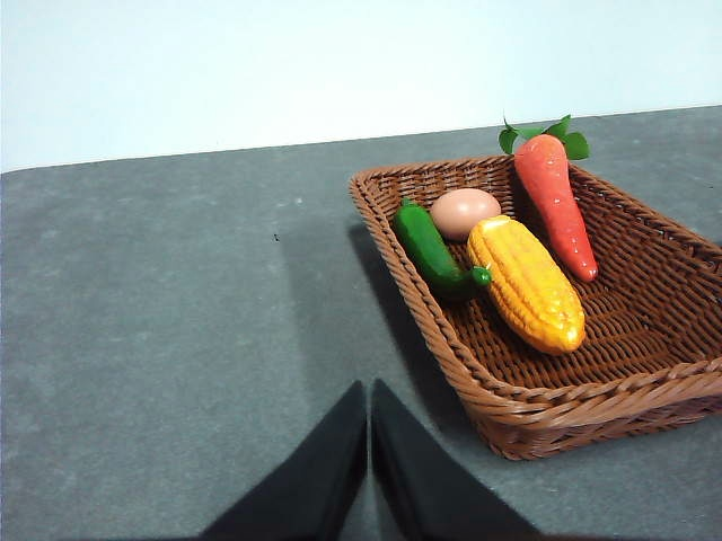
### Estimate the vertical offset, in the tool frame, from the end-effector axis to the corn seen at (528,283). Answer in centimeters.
The up/down offset of the corn seen at (528,283) from the tool axis, in the gripper's frame, is 4.0 cm down.

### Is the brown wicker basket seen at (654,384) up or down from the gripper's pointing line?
In the gripper's frame, pointing straight at the brown wicker basket seen at (654,384) requires the gripper to move down.

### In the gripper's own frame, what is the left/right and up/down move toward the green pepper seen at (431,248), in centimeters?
The alignment correction needed for the green pepper seen at (431,248) in the gripper frame is 4.4 cm right and 4.3 cm down.

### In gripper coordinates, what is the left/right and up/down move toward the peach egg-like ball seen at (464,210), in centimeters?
To line the gripper up with the peach egg-like ball seen at (464,210) in its own frame, it should move 7.5 cm right and 2.7 cm down.

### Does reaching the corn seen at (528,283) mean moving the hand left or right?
Horizontally, the corn seen at (528,283) is offset from the gripper to the right.

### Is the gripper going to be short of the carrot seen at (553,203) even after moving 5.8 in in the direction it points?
Yes

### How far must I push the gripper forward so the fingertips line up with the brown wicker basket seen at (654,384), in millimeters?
In the gripper's forward direction, the gap from the tips to the brown wicker basket seen at (654,384) measures 78 mm.

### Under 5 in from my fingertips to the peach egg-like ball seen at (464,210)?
No

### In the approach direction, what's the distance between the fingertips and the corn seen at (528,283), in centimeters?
In the pointing direction, the distance still to close between the jaws and the corn seen at (528,283) is 17.1 cm.

